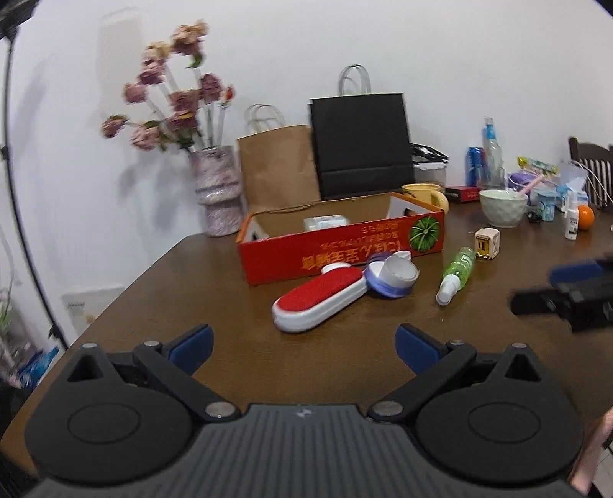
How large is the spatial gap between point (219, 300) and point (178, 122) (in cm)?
45.0

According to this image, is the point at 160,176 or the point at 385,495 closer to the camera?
the point at 385,495

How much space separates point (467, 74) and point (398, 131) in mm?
414

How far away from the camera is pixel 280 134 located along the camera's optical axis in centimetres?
73.1

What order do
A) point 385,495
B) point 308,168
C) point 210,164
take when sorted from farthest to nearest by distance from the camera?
1. point 308,168
2. point 210,164
3. point 385,495

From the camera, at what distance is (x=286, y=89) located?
73.3 centimetres

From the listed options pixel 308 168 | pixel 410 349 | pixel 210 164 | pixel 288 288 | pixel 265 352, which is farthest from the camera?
pixel 308 168

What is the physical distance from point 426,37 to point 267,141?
2.097 ft

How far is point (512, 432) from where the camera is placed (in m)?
0.04

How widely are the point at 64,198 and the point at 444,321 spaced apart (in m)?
1.25

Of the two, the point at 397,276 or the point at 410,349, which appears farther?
the point at 397,276

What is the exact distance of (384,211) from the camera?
64.1 centimetres

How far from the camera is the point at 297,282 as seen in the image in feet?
1.38

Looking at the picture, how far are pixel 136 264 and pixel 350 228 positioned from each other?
2.760 ft

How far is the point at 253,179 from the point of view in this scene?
77.4 cm

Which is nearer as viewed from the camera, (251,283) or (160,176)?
(251,283)

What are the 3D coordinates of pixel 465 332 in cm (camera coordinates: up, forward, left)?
(-7.8, 24.8, -16.2)

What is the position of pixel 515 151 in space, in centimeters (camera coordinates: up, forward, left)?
(38.2, 78.8, -77.1)

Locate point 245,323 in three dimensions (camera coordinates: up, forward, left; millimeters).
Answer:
(-82, 331, 71)

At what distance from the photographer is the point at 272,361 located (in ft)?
0.86

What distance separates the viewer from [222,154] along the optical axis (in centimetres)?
69.4

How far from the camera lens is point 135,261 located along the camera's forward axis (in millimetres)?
906

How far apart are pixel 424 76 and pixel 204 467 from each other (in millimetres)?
987
